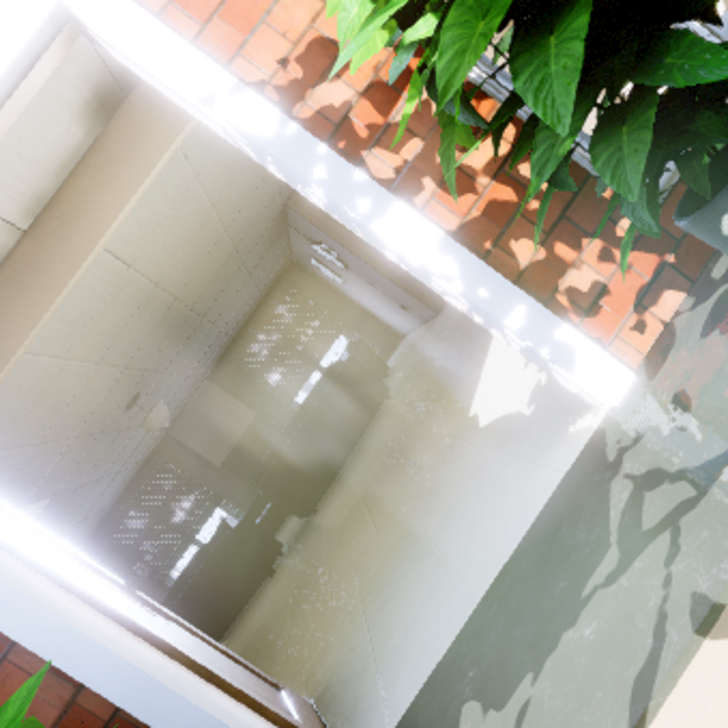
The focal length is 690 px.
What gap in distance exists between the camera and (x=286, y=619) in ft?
17.2

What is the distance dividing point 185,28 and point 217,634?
7331 millimetres

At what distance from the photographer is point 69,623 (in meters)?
2.05

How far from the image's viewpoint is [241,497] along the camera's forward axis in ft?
45.7

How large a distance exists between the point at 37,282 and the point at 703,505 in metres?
3.90

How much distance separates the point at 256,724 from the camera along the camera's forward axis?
2.18 metres

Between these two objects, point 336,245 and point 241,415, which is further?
point 241,415

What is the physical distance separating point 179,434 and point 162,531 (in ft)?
6.44

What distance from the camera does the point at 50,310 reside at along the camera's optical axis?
13.8 feet

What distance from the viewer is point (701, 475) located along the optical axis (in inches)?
59.8

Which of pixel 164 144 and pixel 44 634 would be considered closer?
pixel 44 634

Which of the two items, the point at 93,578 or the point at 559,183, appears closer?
the point at 559,183

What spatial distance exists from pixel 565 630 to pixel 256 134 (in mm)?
1662

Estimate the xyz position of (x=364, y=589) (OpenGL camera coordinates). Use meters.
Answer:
(0.01, -1.22, -3.65)

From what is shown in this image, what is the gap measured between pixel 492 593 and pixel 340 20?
1664 millimetres

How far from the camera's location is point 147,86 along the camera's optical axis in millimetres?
4283

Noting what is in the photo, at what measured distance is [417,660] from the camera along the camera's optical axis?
2326 millimetres

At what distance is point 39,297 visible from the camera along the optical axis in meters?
4.18

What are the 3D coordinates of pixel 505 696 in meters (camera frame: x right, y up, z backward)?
(0.35, -0.83, -1.66)

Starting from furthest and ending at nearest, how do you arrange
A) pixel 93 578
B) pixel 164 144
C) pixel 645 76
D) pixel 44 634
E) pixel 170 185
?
pixel 170 185, pixel 164 144, pixel 93 578, pixel 44 634, pixel 645 76

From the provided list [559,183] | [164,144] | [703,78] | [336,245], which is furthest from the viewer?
[336,245]

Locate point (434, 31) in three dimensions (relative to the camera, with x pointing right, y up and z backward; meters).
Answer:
(0.16, 0.73, -1.54)

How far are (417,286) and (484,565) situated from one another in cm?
822
